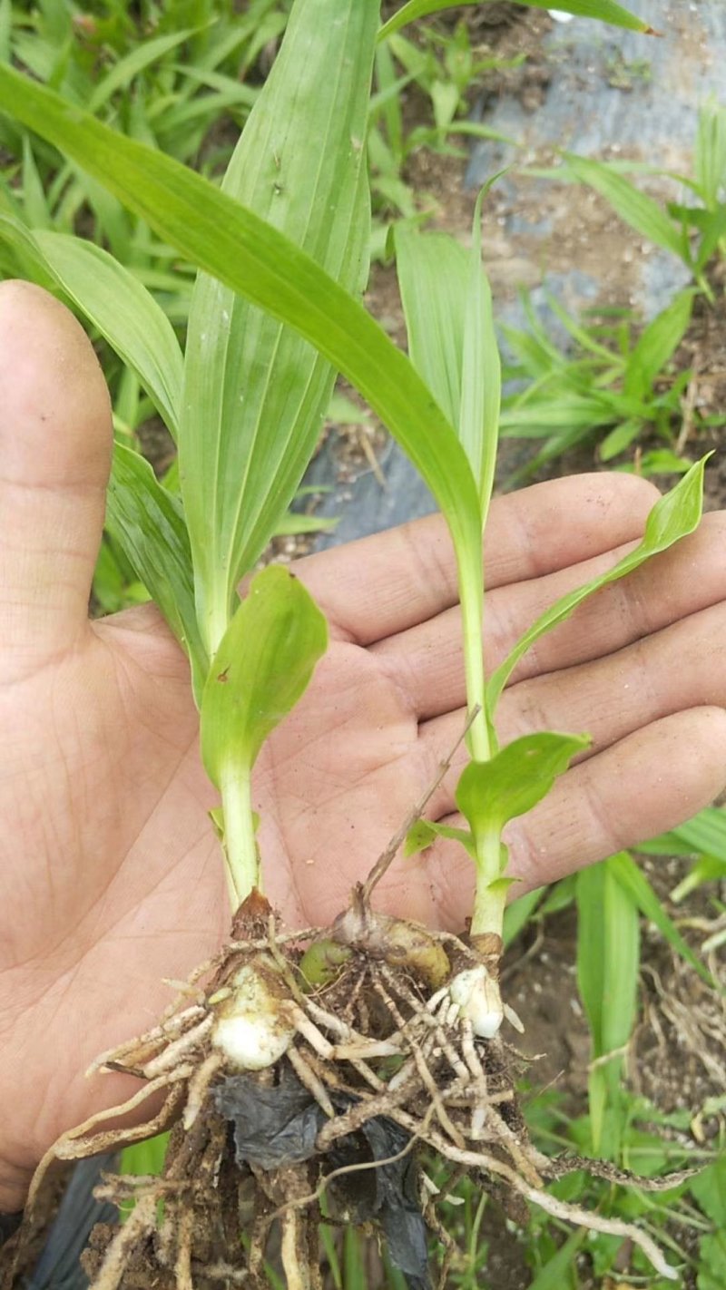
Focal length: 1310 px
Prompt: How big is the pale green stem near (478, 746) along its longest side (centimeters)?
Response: 7.2 centimetres

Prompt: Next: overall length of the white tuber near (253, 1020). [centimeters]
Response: 2.0 centimetres

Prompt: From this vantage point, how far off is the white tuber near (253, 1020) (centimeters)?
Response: 23.2 centimetres

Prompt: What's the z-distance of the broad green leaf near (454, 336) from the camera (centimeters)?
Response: 26.7 centimetres

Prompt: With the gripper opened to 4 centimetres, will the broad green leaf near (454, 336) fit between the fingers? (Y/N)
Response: Y

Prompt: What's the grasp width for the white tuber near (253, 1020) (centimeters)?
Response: 1.4 centimetres

